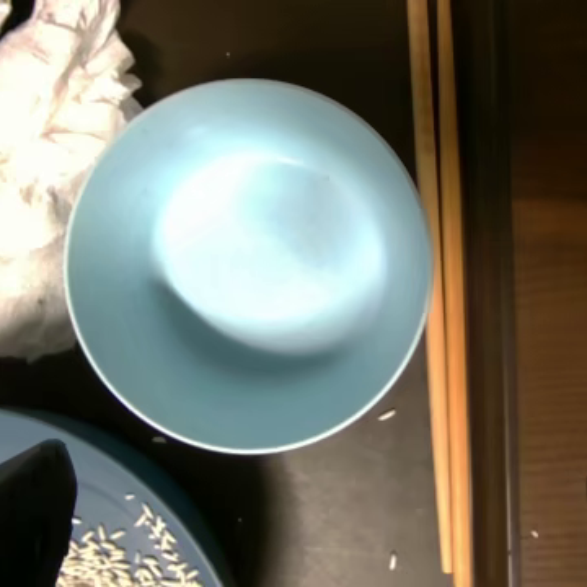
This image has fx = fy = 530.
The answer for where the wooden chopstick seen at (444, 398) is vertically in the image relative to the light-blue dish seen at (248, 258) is down.
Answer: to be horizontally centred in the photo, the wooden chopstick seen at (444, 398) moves left.
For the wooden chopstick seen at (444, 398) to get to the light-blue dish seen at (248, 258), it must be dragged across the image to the left.
